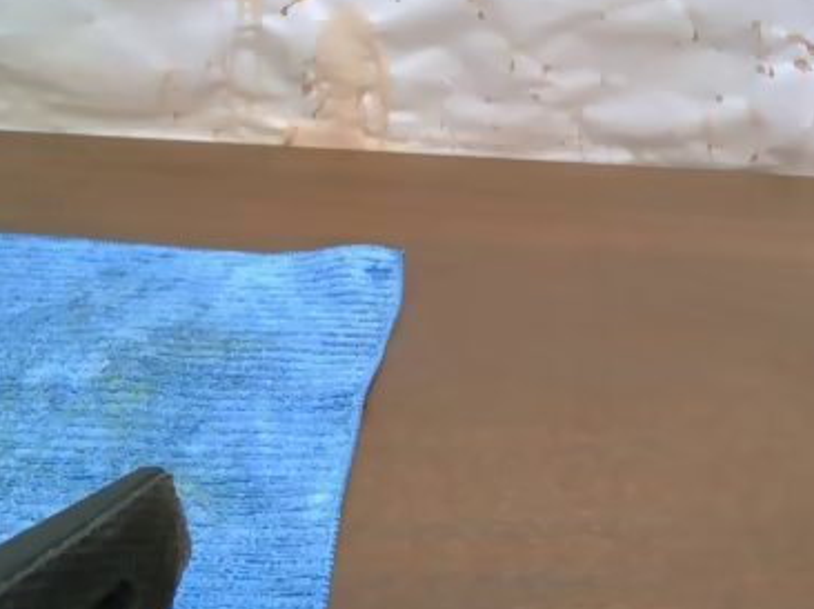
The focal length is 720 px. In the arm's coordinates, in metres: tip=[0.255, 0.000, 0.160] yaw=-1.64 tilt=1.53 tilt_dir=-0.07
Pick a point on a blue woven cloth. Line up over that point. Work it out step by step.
Blue woven cloth: at (43, 363)
Going straight down, the gripper lands: below the image
Offset right in the image ~ -0.235 m
Offset up in the image ~ 0.197 m
Image right, in the arm's axes = (cos(yaw), sin(yaw)) = (cos(-1.64), sin(-1.64)) = (-0.069, -0.998)
Image up, in the arm's axes = (-sin(yaw), cos(yaw)) = (0.998, -0.069)
Move = offset right * image right + offset up * image up = -0.235 * (-0.069, -0.998) + 0.197 * (0.998, -0.069) = (0.213, 0.221) m
New position = tip + move = (0.255, 0.000) + (0.213, 0.221) = (0.468, 0.221) m
Length of the move = sqrt(0.213**2 + 0.221**2) = 0.307 m
Lined up before the move (within 0.02 m)? 0.307 >= 0.02, so no
